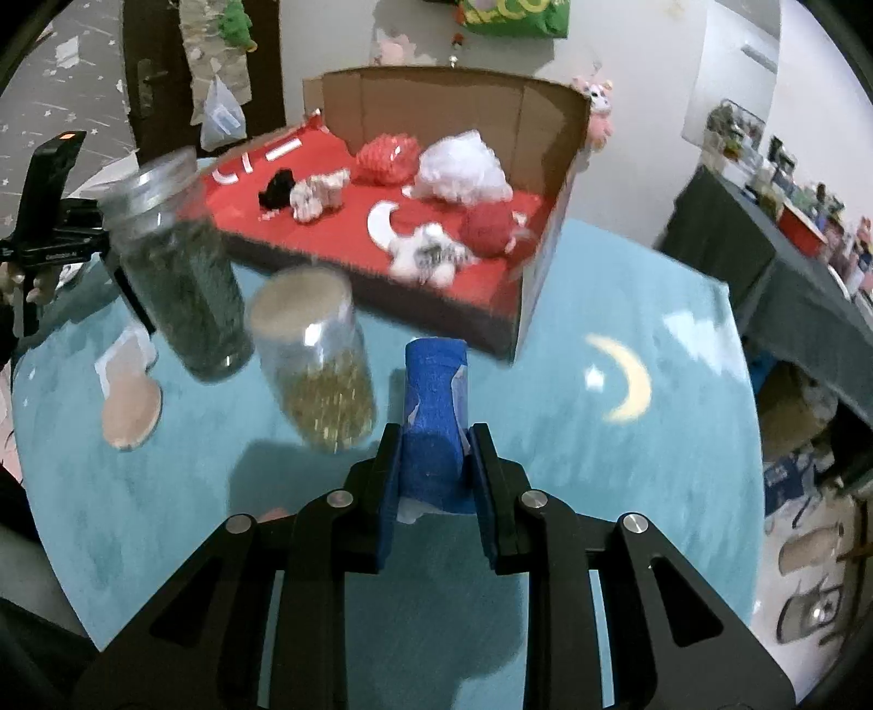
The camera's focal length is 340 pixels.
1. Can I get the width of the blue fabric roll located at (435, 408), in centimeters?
2.3 centimetres or so.
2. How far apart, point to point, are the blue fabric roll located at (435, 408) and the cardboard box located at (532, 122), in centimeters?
Best guess: 32.9 centimetres.
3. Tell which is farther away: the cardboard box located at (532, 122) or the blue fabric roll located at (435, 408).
The cardboard box is the more distant one.
